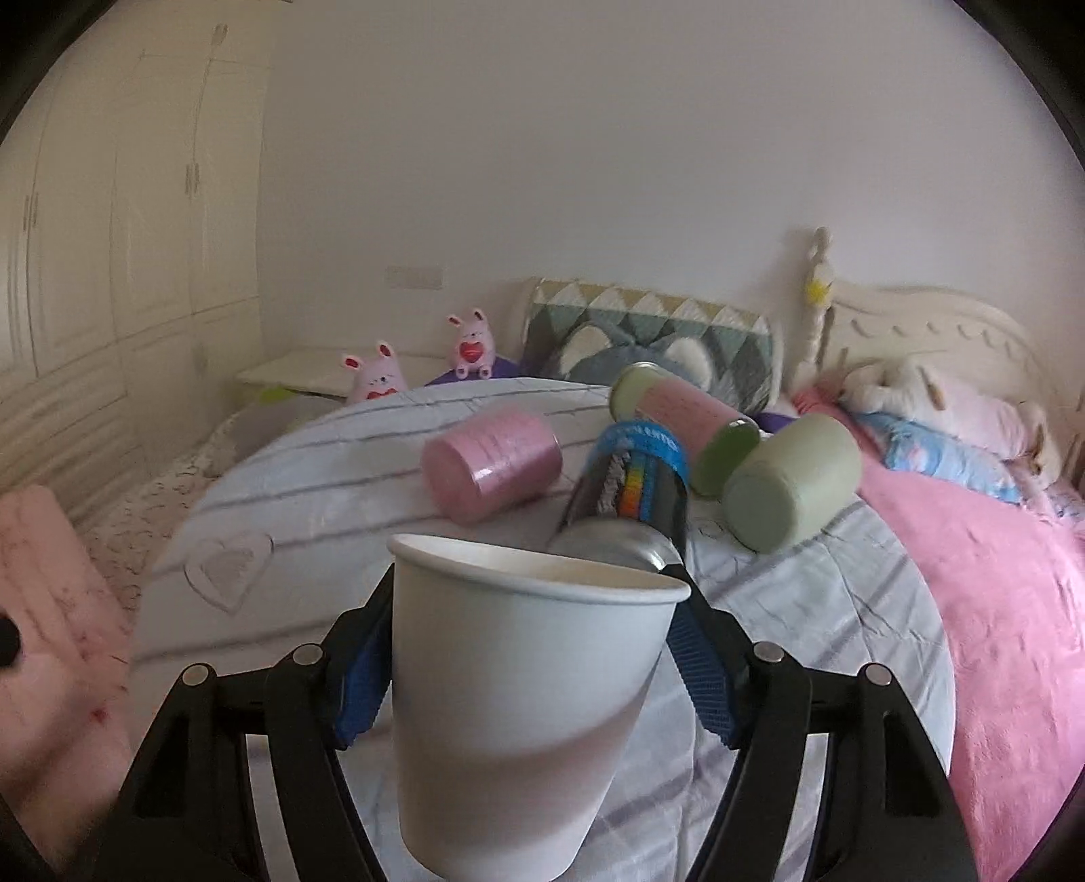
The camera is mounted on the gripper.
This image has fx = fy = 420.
nearer the camera? the green cup near column 790, row 482 or the black can
Answer in a sentence. The black can is in front.
The striped quilt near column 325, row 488 to the pink cup near column 492, row 465, how far? In centimeters, please. Answer in a sentence. I'd say 13 centimeters.
Distance from the green cup near column 790, row 482 to the pink-and-green tube near column 684, row 413? In centimeters, please. Tell me briefly. Close to 10 centimeters.
How wide does the pink cup near column 492, row 465 measure? In centimeters, please. Answer in a sentence. My estimate is 9 centimeters.
Estimate how far the black can near column 630, row 501 lies from the white paper cup near column 523, row 699 in the physical scene. In centimeters, please. Answer in a sentence. They're about 12 centimeters apart.
Which object, the pink-and-green tube or the pink cup near column 492, row 465, has more distance to the camera? Answer in a sentence. The pink-and-green tube sits farther back.
